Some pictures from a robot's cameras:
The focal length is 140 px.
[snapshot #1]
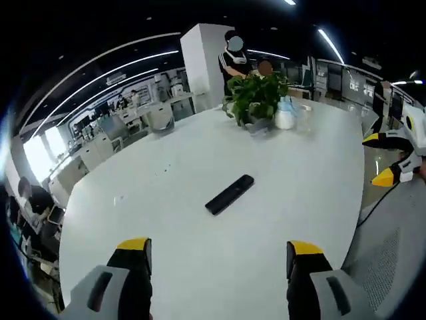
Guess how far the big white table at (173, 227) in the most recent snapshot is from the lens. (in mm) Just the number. 312
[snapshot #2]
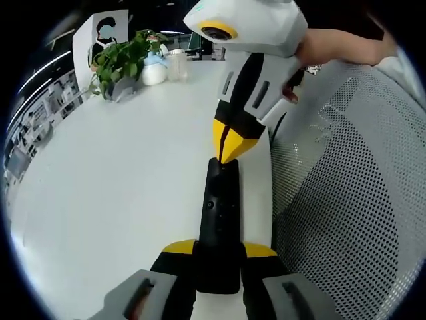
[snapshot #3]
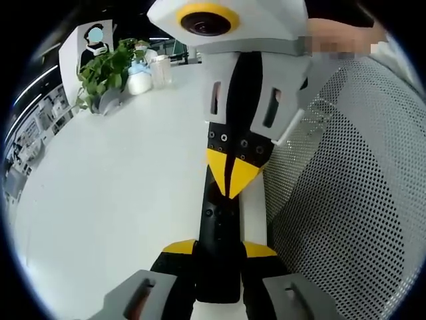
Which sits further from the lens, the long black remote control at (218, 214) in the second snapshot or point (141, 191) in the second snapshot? point (141, 191) in the second snapshot
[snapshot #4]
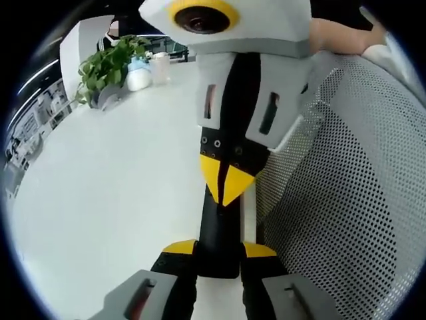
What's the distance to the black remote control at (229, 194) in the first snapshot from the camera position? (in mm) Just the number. 357
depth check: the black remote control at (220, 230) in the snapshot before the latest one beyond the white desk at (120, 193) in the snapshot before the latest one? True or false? false
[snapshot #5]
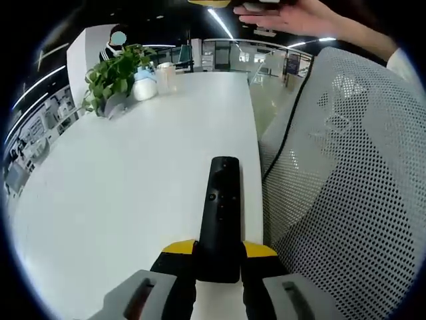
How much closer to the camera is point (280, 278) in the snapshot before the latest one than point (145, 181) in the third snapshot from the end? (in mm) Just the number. 123
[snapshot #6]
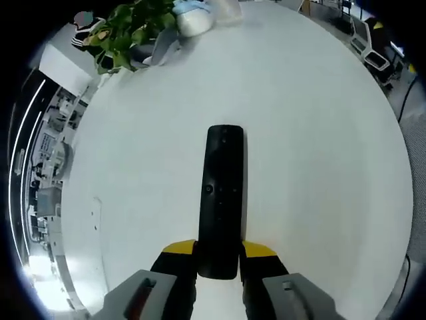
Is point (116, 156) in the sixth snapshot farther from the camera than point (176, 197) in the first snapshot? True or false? false
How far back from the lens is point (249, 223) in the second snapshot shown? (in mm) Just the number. 139
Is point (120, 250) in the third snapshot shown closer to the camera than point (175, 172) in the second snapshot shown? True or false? true
